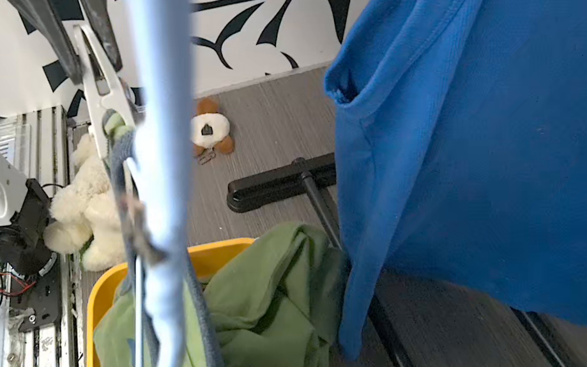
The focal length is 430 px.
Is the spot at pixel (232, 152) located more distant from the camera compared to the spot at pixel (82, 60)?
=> yes
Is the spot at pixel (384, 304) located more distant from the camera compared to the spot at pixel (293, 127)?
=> no
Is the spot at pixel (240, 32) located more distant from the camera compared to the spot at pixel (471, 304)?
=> yes
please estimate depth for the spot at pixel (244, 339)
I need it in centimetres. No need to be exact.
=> The depth is 44 cm.
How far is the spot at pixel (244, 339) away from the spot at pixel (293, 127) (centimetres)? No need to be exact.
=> Estimated: 40 cm.
